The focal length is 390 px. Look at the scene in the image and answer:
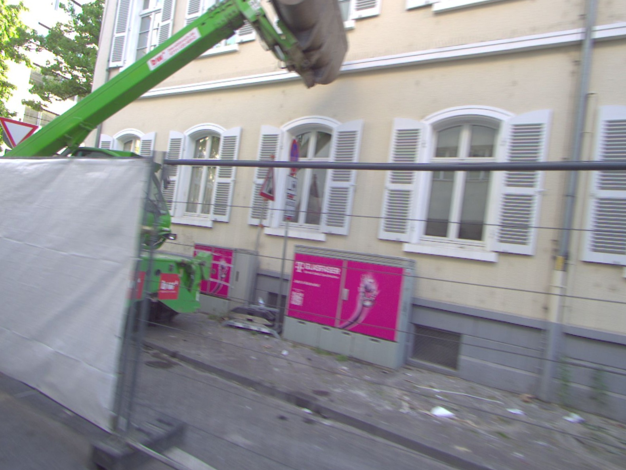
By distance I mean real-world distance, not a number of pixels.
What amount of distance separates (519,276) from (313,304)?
311 centimetres

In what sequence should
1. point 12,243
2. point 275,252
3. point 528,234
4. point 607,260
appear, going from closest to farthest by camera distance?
point 12,243, point 607,260, point 528,234, point 275,252

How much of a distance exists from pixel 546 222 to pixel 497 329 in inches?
63.1

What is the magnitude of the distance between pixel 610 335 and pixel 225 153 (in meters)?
7.35

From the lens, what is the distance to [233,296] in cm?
766

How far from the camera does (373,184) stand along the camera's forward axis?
6.92 meters

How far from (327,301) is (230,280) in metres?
2.28

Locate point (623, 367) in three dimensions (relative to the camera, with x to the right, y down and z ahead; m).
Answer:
(3.87, 1.59, 4.99)

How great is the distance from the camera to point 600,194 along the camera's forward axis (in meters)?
5.35

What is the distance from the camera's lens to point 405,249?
650 cm

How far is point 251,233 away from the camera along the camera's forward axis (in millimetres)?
8109

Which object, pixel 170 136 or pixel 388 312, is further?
pixel 170 136

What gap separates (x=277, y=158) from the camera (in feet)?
26.0

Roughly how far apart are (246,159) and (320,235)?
2499mm

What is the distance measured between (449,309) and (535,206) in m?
1.87

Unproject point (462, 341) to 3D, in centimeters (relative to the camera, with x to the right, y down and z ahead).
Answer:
(225, 154, 595)

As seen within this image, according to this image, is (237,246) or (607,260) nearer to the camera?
(607,260)

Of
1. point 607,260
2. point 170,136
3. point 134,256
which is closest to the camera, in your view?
point 134,256

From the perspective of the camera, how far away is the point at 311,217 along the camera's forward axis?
25.4ft

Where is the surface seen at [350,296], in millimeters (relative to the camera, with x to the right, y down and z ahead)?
(578, 935, 6193)

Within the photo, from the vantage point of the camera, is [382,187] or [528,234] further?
[382,187]

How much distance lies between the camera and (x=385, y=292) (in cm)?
591

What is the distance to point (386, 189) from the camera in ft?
22.2
